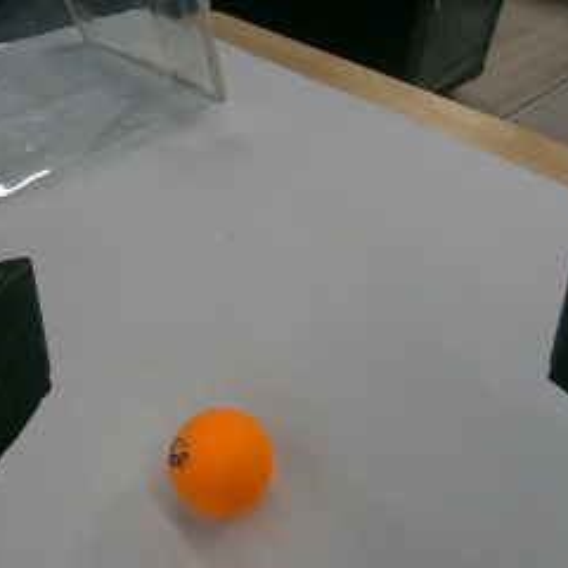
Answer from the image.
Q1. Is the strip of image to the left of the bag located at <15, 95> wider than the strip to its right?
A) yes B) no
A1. B

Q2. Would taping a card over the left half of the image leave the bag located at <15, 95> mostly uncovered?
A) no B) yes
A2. A

